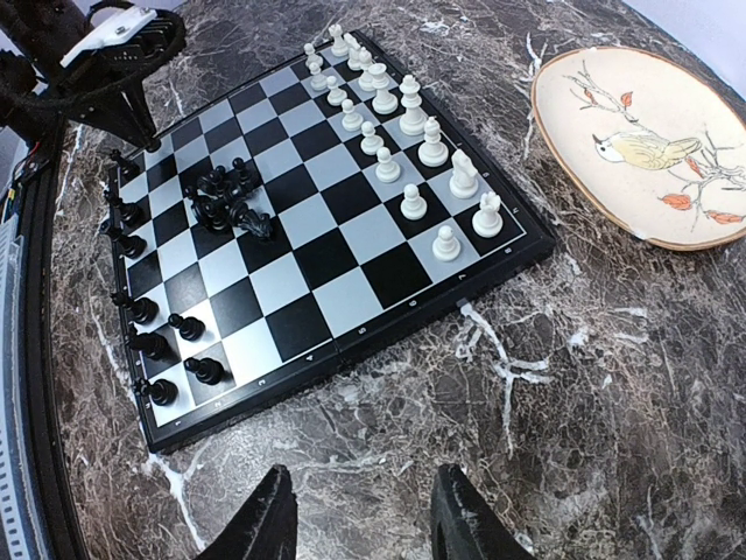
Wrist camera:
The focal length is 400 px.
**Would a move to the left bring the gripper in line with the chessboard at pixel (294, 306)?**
yes

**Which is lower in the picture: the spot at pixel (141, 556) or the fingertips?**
the spot at pixel (141, 556)

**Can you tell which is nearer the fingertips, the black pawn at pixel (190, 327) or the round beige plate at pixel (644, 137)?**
the black pawn

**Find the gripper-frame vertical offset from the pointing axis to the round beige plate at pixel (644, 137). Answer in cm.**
8.3cm up

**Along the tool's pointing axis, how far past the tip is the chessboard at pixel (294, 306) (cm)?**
14.2cm

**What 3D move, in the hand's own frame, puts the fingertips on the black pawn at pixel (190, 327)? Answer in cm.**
10.9cm left / 4.0cm down / 13.7cm forward

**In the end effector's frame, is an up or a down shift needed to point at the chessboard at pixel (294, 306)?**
down

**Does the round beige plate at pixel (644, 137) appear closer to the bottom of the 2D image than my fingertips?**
no

